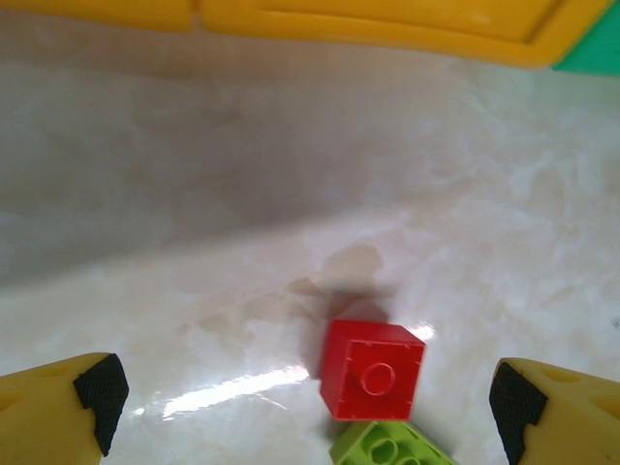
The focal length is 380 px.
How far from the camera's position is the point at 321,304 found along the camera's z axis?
155 millimetres

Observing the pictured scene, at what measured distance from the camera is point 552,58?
129mm

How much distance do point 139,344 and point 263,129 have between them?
0.091 meters

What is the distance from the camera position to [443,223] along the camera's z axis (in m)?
0.164

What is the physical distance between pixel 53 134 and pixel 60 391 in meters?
0.088

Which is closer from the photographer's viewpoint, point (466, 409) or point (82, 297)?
point (82, 297)

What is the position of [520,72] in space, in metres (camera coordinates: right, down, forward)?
(0.094, -0.071, 0.163)

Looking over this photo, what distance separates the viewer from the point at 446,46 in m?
0.119

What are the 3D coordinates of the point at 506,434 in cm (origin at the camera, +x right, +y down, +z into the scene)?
(4.7, 4.6, 8.8)

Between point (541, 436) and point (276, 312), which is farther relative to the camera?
point (276, 312)

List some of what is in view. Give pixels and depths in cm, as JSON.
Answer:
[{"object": "red lego", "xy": [373, 369], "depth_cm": 14.0}, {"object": "lime green lego", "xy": [393, 448], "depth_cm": 16.0}]

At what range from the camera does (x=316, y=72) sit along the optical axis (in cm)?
14.1

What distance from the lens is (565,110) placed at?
172 mm

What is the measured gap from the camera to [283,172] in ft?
0.470

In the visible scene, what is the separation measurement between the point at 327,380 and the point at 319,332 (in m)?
0.019

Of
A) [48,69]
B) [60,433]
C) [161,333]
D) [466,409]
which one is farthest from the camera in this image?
[466,409]

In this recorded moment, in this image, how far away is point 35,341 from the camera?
0.130m

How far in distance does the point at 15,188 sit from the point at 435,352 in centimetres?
17.5
